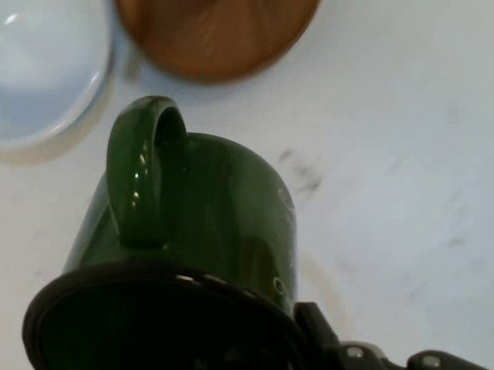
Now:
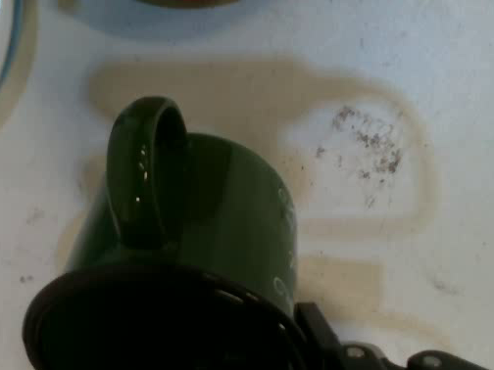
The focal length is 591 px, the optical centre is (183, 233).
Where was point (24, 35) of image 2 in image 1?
[104, 93]
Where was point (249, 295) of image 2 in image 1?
moved
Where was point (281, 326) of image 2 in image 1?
moved
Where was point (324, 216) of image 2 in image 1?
hidden
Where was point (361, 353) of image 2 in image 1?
on the gripper
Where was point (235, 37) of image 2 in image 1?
[228, 106]
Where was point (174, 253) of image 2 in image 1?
moved
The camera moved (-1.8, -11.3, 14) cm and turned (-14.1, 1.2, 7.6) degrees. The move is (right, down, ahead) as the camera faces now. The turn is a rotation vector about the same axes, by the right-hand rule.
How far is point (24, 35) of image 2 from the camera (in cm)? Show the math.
In image 1: (104, 93)
Lens distortion: small
Corrected for the turn = (104, 93) rotated by (14.1, -1.2, -7.6) degrees = (53, -60)
Shift in y = -60 - 35 = -95 px
Pixels from centre = -60 - 233 = -293 px
Depth = (focal length * move down - pixels from centre * move ahead) / shift = (591 * (-11.3) - (-293) * 14) / (-95) = (-6678.3 - (-4102)) / (-95) = -2576.3 / (-95) = 27.1 cm
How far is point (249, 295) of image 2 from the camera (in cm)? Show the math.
In image 1: it moved, so can't triangulate
Depth ~ 14.1 cm
